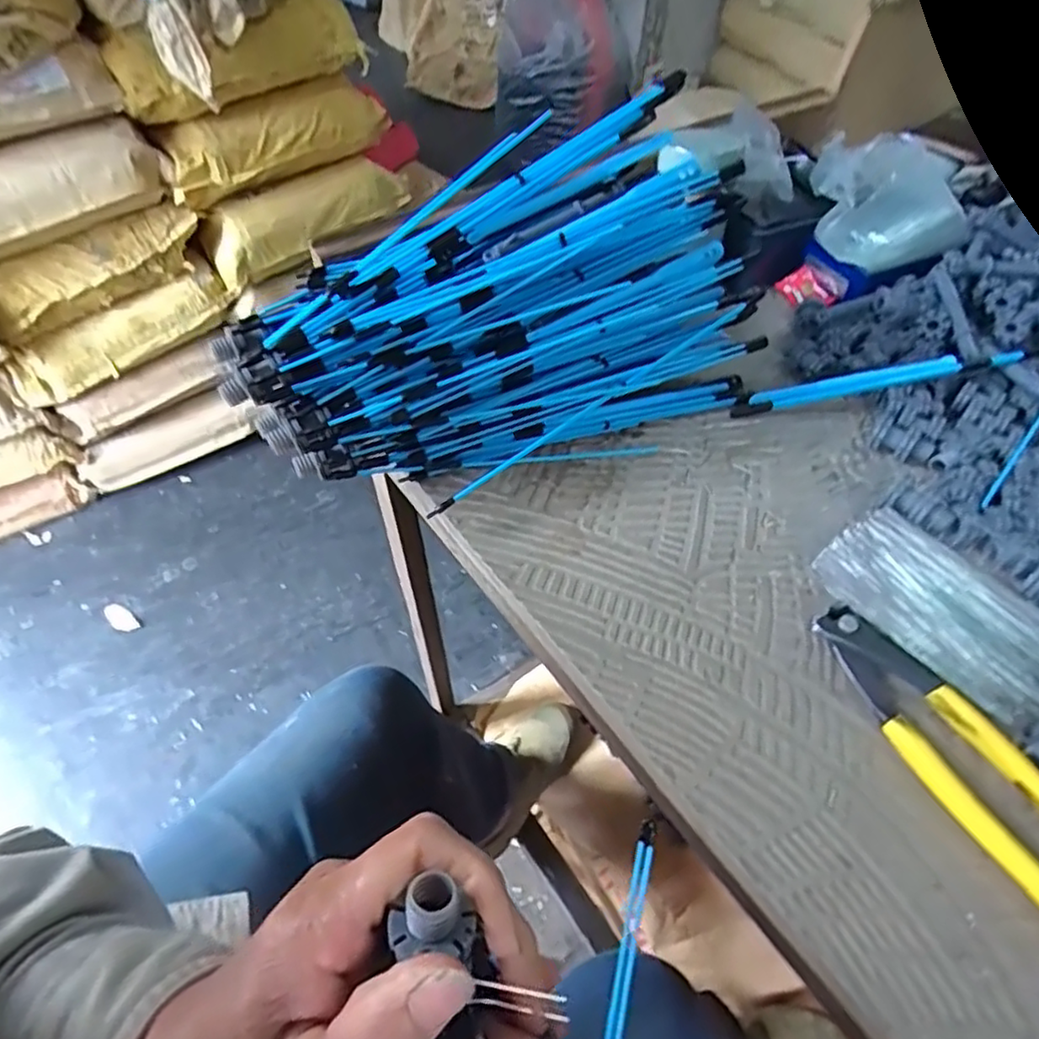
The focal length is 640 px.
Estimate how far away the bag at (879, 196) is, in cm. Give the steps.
Endpoints: (815, 228), (968, 228)
Physical size: about 12.4 cm
Size in the image = 968 - 815 = 153 px
Depth = focal length * physical size / size in the image = 640 * 12.4 / 153 = 51.9 cm
